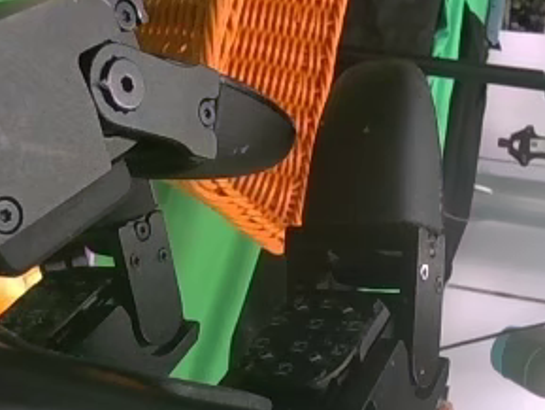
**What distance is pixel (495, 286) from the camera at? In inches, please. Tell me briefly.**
Roughly 78.2 inches.

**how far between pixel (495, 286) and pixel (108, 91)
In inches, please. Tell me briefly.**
Best guess: 78.0 inches.

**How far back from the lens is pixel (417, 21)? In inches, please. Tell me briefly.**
Pixel (417, 21) sits about 38.2 inches away.

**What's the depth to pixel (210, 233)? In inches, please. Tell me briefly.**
It's about 21.9 inches away.

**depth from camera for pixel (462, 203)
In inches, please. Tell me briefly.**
Close to 53.3 inches.

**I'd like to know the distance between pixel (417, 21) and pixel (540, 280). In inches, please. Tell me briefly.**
That's roughly 47.6 inches.

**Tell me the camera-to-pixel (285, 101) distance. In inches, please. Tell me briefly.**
It's roughly 19.8 inches from the lens.

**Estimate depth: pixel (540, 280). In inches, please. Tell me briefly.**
It's roughly 76.9 inches from the lens.

